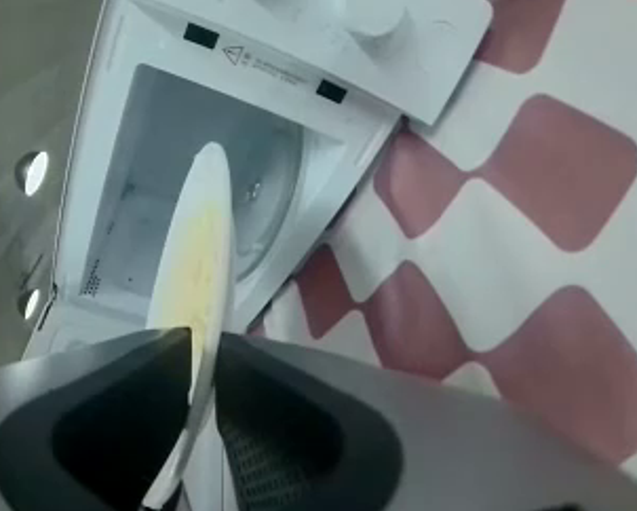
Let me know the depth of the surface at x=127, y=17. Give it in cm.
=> 13.1 cm
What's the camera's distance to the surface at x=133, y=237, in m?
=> 0.396 m
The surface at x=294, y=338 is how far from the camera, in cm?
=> 34.4 cm
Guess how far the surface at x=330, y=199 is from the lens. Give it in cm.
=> 27.3 cm
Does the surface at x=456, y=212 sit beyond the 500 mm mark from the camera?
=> no
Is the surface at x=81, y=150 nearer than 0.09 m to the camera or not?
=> no
